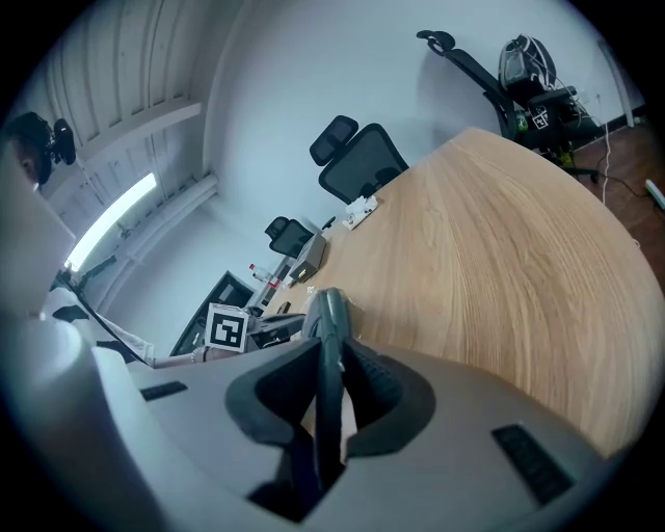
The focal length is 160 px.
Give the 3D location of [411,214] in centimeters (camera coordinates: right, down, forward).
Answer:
(18.3, -11.4, 33.2)

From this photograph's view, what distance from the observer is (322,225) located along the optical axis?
202.3cm

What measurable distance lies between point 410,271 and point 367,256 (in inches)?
5.99

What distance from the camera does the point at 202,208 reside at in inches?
93.56

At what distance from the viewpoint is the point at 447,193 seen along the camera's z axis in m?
0.268

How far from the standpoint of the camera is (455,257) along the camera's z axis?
180 millimetres

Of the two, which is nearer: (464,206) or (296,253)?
(464,206)

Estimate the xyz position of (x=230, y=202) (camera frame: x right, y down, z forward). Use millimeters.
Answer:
(-1746, -1057, 2313)

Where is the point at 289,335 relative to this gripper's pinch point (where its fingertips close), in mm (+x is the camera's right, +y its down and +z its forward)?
(-75, 84, 174)

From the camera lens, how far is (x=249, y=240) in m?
2.771

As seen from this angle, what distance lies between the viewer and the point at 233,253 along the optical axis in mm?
2566

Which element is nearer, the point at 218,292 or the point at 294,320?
the point at 294,320

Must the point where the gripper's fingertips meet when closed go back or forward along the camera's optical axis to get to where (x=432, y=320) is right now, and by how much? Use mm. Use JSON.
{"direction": "forward", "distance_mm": 51}

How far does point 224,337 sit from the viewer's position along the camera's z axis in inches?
8.23

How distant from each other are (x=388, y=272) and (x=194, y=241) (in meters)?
3.211

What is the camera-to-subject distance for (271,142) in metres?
1.357

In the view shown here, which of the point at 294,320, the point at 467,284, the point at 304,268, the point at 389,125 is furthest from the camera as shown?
the point at 389,125

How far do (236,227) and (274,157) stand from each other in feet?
5.280

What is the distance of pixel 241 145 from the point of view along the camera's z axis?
1.464m

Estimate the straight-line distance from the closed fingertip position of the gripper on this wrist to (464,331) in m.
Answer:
0.140

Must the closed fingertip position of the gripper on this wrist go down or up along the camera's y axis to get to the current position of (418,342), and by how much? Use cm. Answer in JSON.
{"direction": "down", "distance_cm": 3.6}

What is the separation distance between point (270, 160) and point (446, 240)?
194.2 cm

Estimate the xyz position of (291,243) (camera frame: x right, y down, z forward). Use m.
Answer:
(-0.479, -0.237, 1.797)

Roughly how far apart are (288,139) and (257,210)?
1.260 meters

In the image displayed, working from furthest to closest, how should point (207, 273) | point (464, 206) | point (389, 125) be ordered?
point (207, 273), point (389, 125), point (464, 206)

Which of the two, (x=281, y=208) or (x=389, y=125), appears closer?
(x=389, y=125)

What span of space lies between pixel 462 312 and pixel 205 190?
304.7cm
